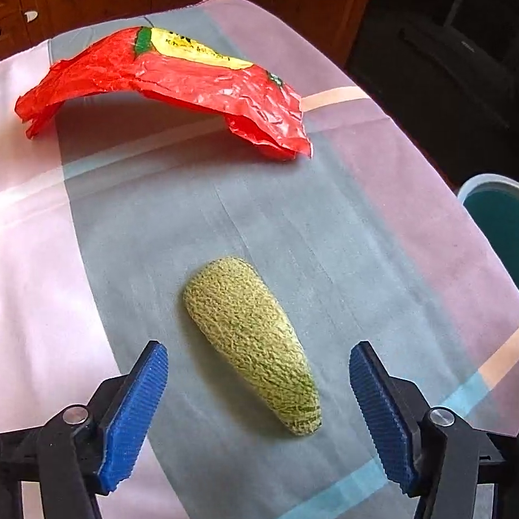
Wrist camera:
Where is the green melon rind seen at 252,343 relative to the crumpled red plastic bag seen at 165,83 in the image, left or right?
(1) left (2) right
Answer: 2
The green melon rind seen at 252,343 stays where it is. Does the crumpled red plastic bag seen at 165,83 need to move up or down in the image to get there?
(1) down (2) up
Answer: 1
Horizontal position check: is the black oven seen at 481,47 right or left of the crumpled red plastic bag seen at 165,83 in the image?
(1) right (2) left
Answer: 1
